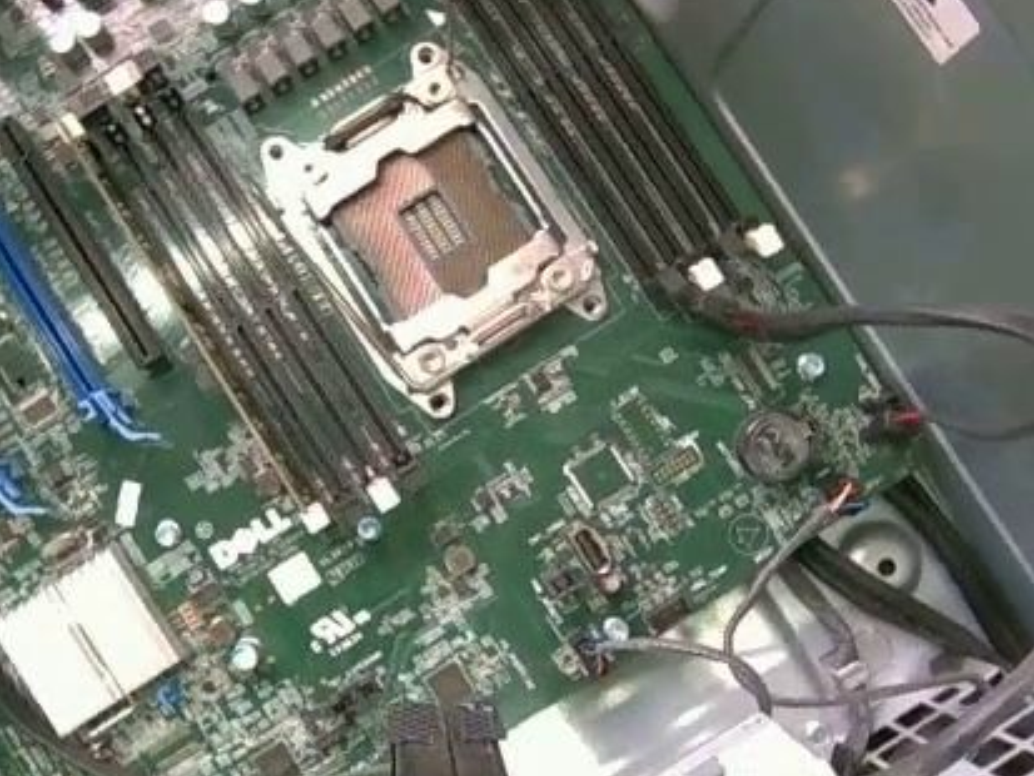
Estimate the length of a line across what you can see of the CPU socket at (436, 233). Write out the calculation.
True size ~ 8.5 cm
Endpoints: (359, 113), (507, 342)
Size in the image = sqrt((507 - 359)**2 + (342 - 113)**2) = 273 px
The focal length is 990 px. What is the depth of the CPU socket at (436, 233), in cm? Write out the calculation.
Depth = focal length * true size / size in the image = 990 * 8.5 / 273 = 30.8 cm
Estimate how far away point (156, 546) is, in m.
0.31
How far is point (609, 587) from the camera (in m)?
0.29
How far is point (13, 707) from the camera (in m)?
0.30
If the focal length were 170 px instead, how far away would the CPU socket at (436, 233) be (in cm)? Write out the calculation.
Depth = focal length * true size / size in the image = 170 * 8.5 / 273 = 5.3 cm
